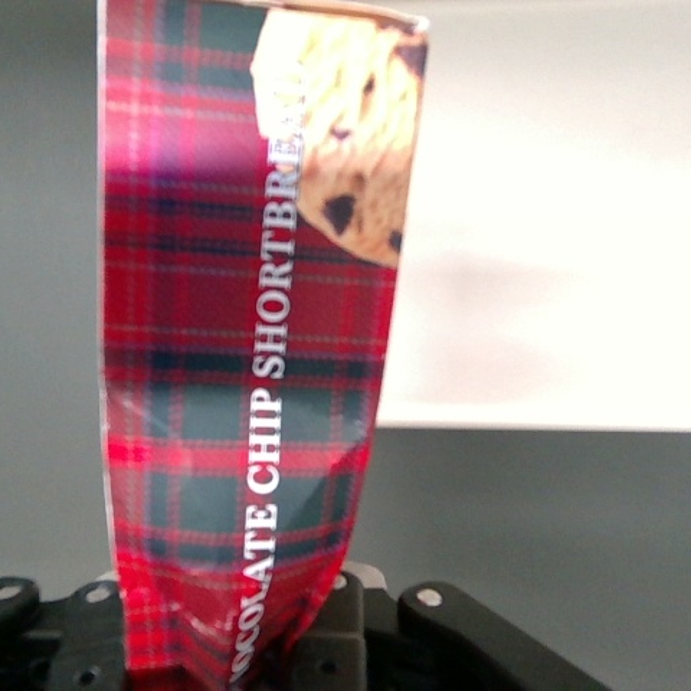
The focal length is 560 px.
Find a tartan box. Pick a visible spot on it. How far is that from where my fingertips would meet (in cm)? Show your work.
Where the fingertips would meet: at (257, 531), depth ≈ 16.3 cm
Tartan box: at (245, 362), depth ≈ 7.9 cm
Ahead = object depth − fingertip depth = 7.9 − 16.3 = -8.4 cm
Right of the fingertips ≈ 0.5 cm
Down from the fingertips ≈ -5.1 cm
Distance = √(ahead² + right² + down²) = √((-8.4)² + 0.5² + (-5.1)²) = 9.8 cm
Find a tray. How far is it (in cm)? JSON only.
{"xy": [583, 216], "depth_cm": 35.7}
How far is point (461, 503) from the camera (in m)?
0.409
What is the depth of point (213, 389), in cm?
7.9
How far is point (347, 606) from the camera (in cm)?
10.7
